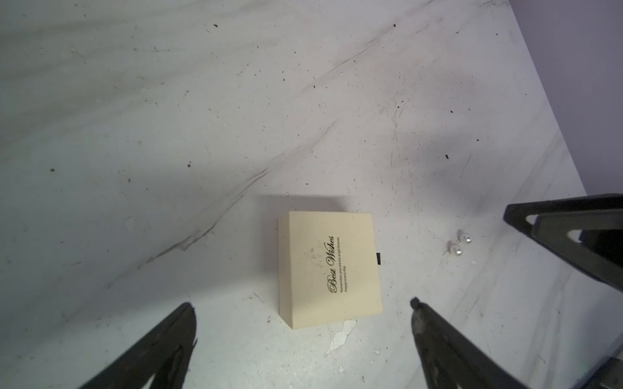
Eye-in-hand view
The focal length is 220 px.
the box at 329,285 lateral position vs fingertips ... Right by 1.7 cm.
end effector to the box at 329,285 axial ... 5.9 cm.
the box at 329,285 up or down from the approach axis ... Down.
